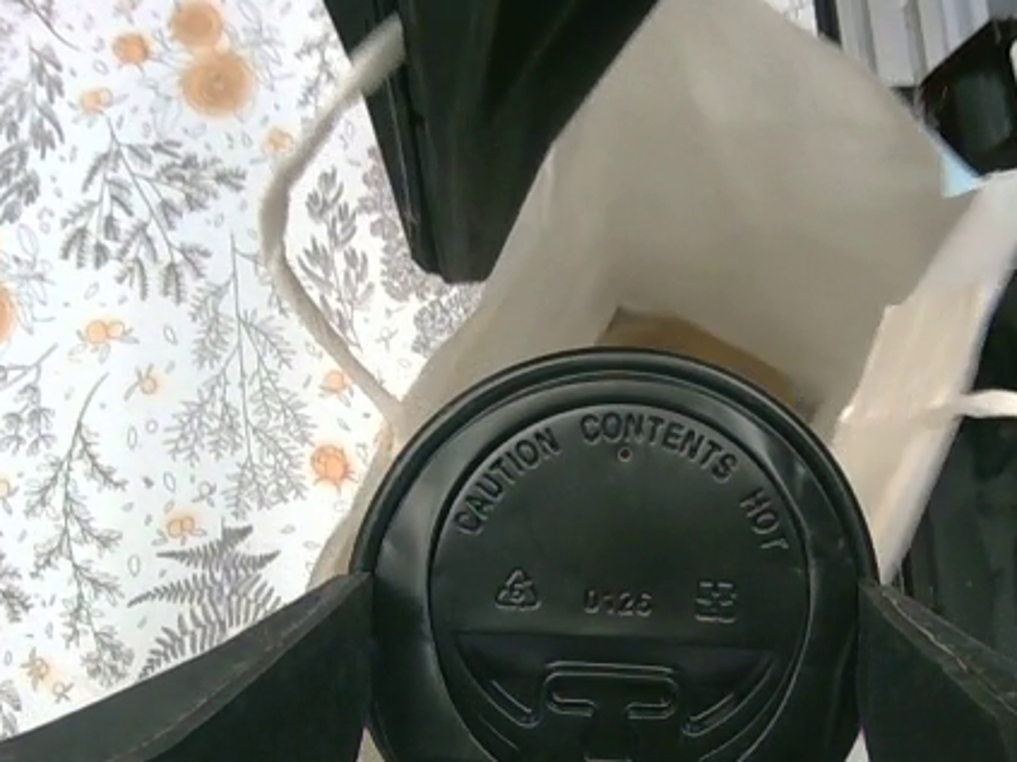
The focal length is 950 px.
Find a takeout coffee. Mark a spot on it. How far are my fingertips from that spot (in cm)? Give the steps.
Where the fingertips would meet: at (614, 603), depth: about 14.9 cm
Takeout coffee: at (614, 616), depth: about 14.3 cm
Forward = object depth - fingertip depth = 14.3 - 14.9 = -0.6 cm
Right of the fingertips: about 0.0 cm
Down from the fingertips: about 0.1 cm
Total distance = sqrt(forward^2 + right^2 + down^2) = sqrt((-0.6)^2 + 0.0^2 + 0.1^2) = 0.6 cm
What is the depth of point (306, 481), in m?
0.483
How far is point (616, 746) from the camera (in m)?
0.142
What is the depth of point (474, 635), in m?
0.144
